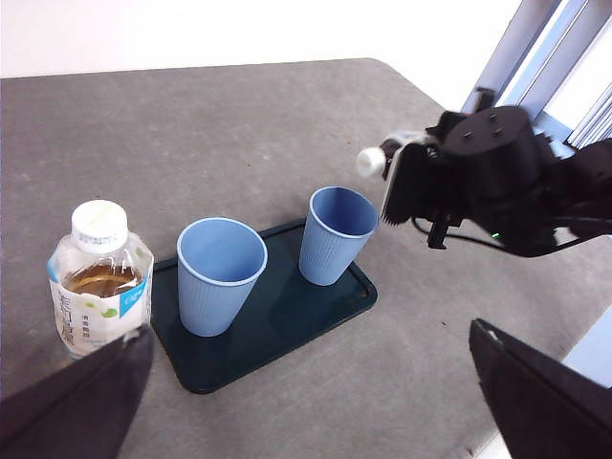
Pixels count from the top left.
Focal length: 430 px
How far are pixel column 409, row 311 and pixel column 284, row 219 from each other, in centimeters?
approx 21.7 centimeters
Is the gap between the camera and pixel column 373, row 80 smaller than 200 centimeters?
Yep
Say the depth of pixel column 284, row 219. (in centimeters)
Roughly 63.0 centimeters.
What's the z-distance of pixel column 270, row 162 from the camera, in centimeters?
I'd say 71.6 centimeters.
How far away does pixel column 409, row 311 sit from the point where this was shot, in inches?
Roughly 22.7 inches.
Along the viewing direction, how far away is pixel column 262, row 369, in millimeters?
457 millimeters from the camera.
